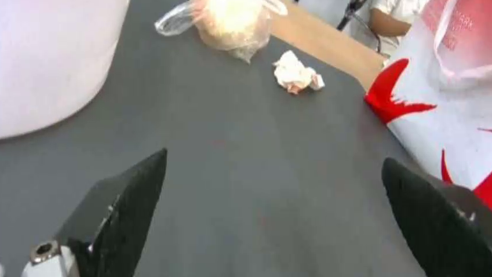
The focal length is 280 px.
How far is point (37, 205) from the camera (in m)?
0.156
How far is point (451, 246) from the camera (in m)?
0.091
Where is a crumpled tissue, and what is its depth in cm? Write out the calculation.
Position in the image: (296, 72)
Edges: (286, 89), (305, 66)
Apparent span = √((305 − 286)² + (89 − 66)²) = 30 px
Physical span ≈ 4.4 cm
Distance = focal length × physical span / apparent span = 280 × 4.4 / 30 = 41.1 cm
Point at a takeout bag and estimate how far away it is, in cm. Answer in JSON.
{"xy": [472, 102], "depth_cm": 34.9}
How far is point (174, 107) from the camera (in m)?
0.264
